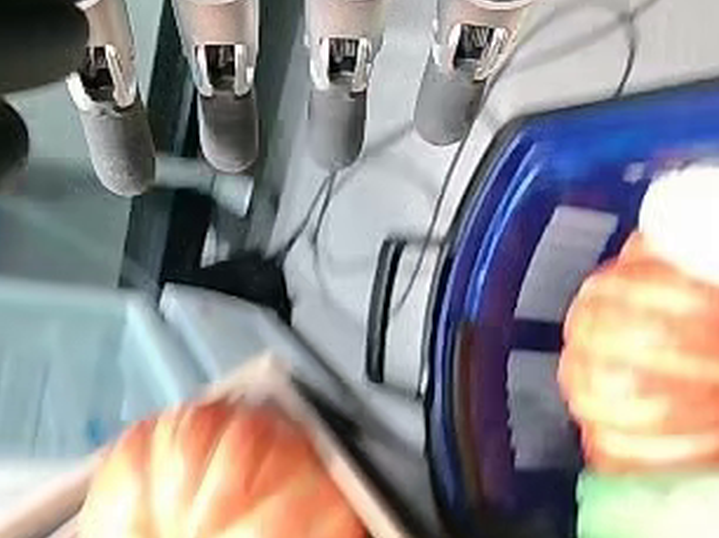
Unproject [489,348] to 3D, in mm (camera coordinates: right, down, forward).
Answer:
(93, 58, 540)

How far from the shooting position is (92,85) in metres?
0.16

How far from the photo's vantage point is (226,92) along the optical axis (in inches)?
6.78

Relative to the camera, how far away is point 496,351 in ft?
1.77

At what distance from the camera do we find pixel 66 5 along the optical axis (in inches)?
2.57

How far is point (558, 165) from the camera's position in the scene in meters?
0.53

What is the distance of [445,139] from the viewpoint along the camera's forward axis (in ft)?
0.65

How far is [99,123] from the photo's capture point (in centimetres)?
17.6

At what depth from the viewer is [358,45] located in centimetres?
16.6

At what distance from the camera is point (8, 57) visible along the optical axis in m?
0.06
